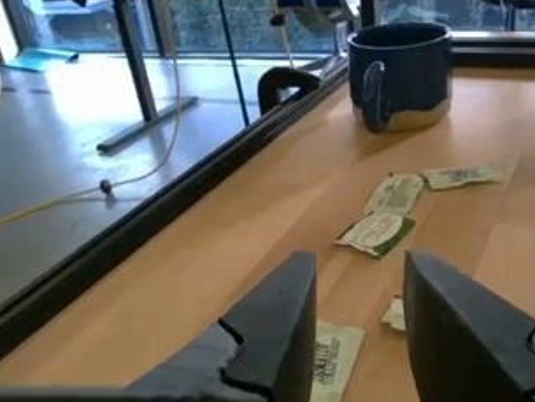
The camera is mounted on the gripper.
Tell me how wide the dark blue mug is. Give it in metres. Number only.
0.100
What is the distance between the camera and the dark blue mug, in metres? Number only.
0.542
